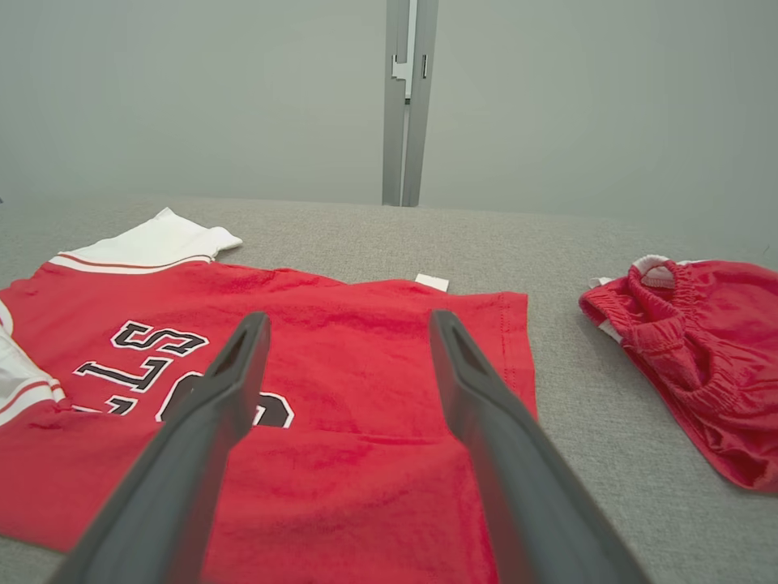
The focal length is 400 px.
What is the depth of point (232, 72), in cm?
72.5
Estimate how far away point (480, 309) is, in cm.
29.3
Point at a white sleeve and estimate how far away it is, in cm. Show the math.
Location: (167, 242)
Endpoints: (50, 260), (222, 227)
Apparent span = √((222 − 50)² + (260 − 227)²) = 175 px
True span ≈ 16.6 cm
Distance from the camera = focal length × true span ÷ apparent span = 400 × 16.6 ÷ 175 = 37.9 cm
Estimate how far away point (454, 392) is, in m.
0.085
